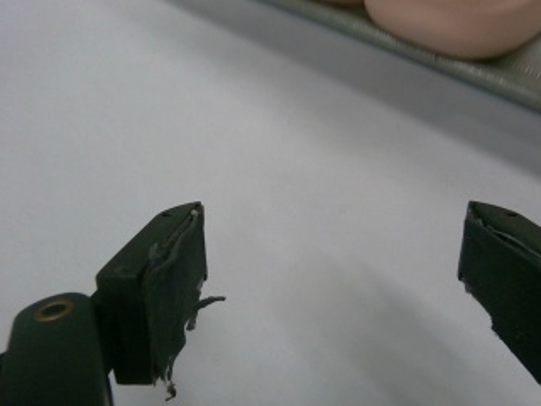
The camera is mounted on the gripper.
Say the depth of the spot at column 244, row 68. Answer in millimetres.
212
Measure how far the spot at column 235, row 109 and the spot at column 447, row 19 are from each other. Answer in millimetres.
111
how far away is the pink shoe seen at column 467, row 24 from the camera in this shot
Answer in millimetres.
164
